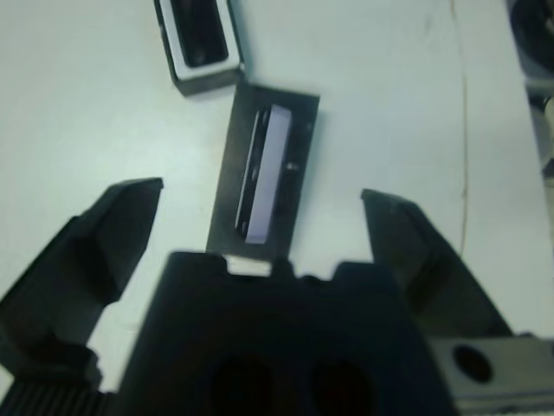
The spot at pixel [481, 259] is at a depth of 183 mm.
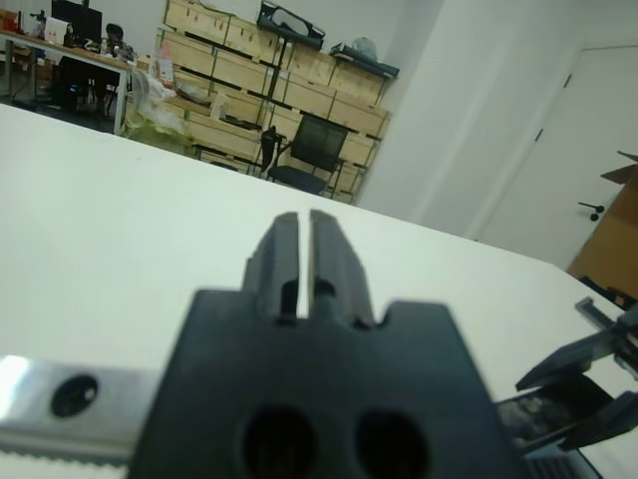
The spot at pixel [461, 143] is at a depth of 2592 mm.
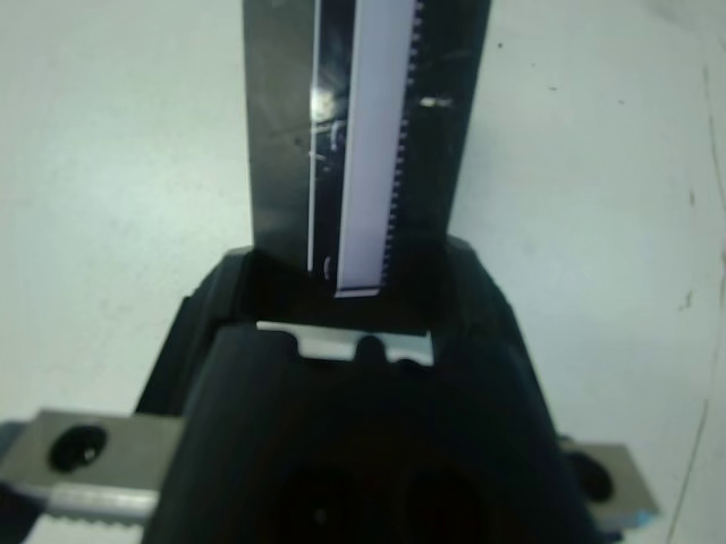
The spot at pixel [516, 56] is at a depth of 153 mm.
